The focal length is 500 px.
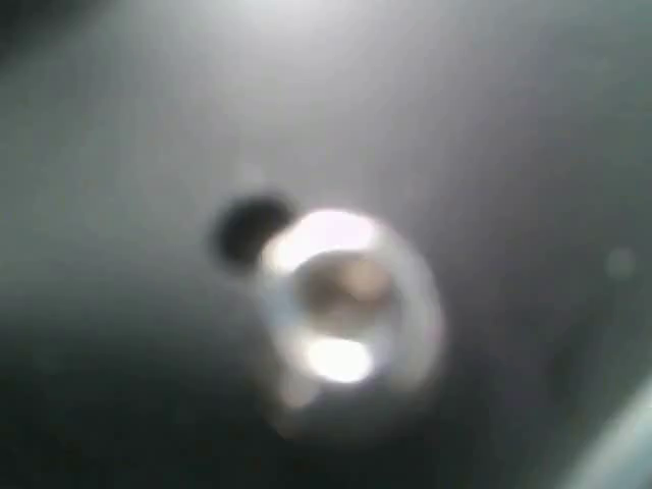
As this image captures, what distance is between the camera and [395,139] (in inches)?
18.08

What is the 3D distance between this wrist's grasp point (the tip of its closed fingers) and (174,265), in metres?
0.33

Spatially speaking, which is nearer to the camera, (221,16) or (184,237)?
(184,237)

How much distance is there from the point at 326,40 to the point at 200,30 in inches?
5.13

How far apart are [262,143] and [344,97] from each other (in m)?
0.09

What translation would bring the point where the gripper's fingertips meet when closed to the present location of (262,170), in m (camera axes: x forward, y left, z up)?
(0.333, 0.056, 0.079)

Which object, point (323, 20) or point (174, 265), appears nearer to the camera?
point (174, 265)

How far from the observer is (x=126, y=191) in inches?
17.59

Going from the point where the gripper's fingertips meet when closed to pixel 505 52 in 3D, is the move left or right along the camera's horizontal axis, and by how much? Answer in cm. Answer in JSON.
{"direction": "right", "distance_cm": 17.9}

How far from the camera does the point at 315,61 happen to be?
500 mm

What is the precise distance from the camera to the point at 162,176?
45.3 cm

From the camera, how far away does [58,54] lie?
506 mm

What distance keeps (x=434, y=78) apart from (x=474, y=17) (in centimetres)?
8.9

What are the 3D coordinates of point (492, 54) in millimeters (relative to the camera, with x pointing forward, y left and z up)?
(498, -165, 165)

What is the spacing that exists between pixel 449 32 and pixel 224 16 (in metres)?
0.23

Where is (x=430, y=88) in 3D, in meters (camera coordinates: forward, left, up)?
(0.483, -0.101, 0.129)

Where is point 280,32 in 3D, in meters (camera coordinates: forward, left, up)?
(0.514, 0.045, 0.194)

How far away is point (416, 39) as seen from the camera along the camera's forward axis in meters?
0.51

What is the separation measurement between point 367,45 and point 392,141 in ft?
0.38

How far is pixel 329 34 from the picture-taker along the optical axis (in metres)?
0.51

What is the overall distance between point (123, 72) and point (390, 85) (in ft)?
0.86

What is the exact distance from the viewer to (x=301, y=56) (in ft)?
1.65

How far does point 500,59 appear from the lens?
495mm
